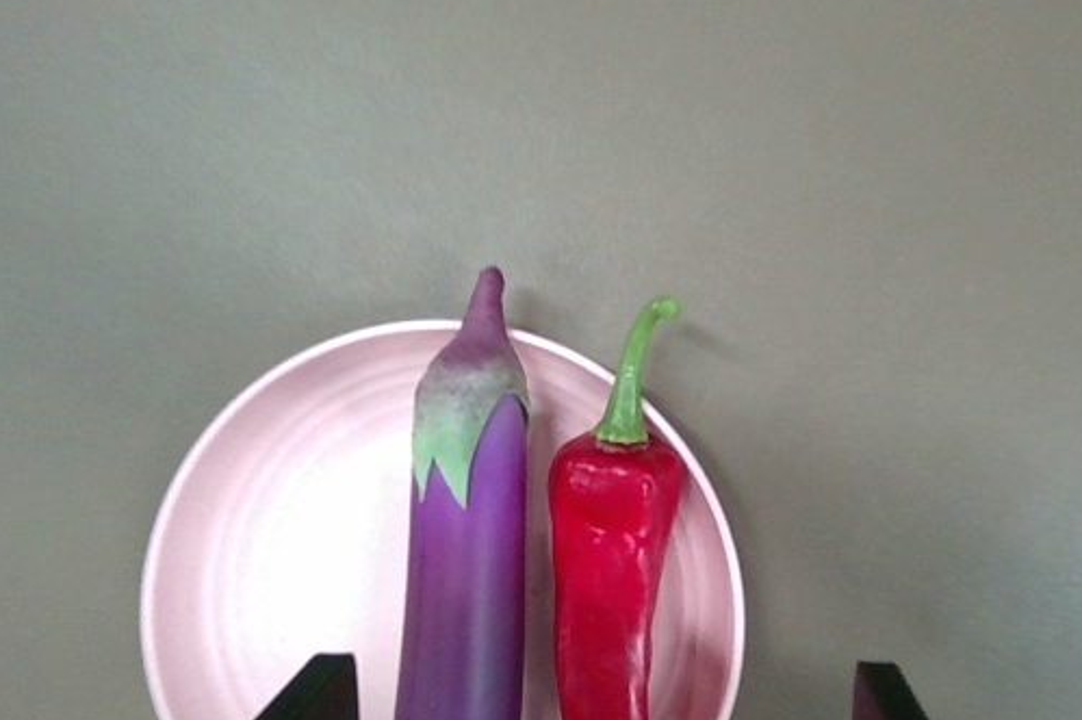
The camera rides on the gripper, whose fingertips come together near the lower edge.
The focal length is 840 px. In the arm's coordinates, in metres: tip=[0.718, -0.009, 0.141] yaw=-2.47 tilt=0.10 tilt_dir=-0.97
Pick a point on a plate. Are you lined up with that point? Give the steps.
Plate: at (285, 532)
Going straight down, the gripper lands at: (624, 596)
Gap right in the image ≈ -0.121 m
Gap up in the image ≈ 0.015 m
Image right, in the arm's axes = (cos(yaw), sin(yaw)) = (cos(-2.47), sin(-2.47)) = (-0.783, -0.622)
Image up, in the arm's axes = (-sin(yaw), cos(yaw)) = (0.622, -0.783)
Move = gap right × image right + gap up × image up = -0.121 × (-0.783, -0.622) + 0.015 × (0.622, -0.783) = (0.104, 0.064) m
New position = tip + move = (0.718, -0.009) + (0.104, 0.064) = (0.822, 0.055) m
Length of the move = √(0.104² + 0.064²) = 0.122 m
Lined up (within 0.02 m)? 0.122 ≥ 0.02, so no
